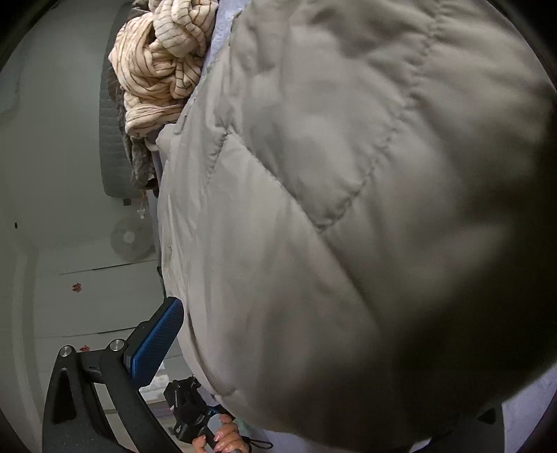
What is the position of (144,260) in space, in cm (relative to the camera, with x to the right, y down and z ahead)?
(-133.6, 24.7, 191.5)

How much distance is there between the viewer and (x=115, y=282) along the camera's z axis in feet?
5.314

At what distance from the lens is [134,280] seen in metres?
1.765

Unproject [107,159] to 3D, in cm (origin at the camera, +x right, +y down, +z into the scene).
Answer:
(-123.0, -57.3, 114.7)

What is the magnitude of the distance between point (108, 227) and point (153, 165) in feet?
5.311

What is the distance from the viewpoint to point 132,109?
31.0 centimetres

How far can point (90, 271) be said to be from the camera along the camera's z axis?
1460 millimetres

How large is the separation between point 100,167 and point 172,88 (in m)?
1.457

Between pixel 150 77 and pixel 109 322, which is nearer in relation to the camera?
pixel 150 77

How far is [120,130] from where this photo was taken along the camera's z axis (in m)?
0.382

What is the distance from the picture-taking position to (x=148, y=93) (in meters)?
0.309

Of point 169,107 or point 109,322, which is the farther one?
point 109,322

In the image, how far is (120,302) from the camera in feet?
5.195

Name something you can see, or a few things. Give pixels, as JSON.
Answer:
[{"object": "striped sweater", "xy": [160, 59]}]

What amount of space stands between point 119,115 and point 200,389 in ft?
1.952

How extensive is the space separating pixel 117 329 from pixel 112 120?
176.2 cm

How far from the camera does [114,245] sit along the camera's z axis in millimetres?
1626
